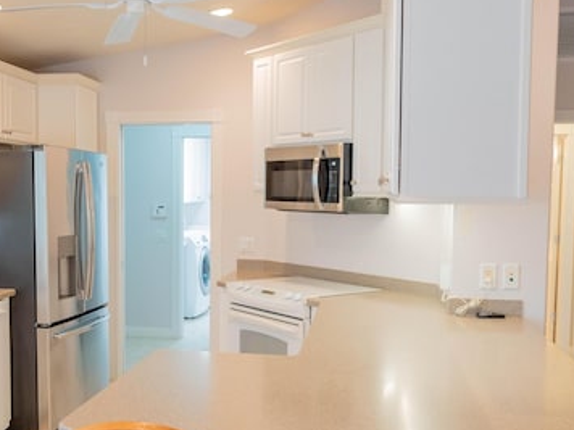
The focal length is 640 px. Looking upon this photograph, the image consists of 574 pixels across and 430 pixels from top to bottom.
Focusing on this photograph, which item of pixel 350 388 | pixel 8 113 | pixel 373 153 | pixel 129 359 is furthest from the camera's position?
pixel 129 359

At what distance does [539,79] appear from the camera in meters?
2.50

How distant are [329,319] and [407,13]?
132 centimetres

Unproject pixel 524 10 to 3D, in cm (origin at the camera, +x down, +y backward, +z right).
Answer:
(-59, -194, 69)

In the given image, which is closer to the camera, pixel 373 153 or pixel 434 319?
pixel 434 319

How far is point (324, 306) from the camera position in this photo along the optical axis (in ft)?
10.1

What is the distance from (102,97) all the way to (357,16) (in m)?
2.02

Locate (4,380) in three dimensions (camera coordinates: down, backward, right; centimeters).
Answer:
(96, -355, -163)

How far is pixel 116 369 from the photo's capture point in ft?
15.6

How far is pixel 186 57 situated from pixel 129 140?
193cm

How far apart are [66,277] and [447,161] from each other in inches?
104

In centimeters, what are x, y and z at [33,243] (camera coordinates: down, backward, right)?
(17, -363, -148)

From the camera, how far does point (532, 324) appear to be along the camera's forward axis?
8.56ft

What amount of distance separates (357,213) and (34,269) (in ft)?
6.33

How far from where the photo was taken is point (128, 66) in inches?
188

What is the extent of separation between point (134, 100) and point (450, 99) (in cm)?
328

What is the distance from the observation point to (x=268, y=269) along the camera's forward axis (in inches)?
179

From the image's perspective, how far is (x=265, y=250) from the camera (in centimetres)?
457

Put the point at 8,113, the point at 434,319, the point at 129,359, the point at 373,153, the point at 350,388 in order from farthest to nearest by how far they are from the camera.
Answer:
the point at 129,359, the point at 8,113, the point at 373,153, the point at 434,319, the point at 350,388

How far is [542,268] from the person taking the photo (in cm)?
264

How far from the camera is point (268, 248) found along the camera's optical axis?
4.56m

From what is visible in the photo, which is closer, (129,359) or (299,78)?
(299,78)

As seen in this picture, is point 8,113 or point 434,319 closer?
point 434,319
